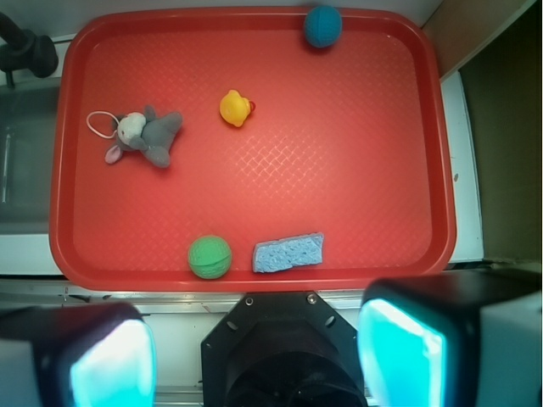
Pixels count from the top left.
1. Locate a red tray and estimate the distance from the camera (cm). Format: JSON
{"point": [254, 275], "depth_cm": 26.6}
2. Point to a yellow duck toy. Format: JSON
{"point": [235, 108]}
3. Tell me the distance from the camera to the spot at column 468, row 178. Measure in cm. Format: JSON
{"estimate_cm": 29.4}
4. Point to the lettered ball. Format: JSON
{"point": null}
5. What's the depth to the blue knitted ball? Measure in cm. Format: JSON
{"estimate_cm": 27.3}
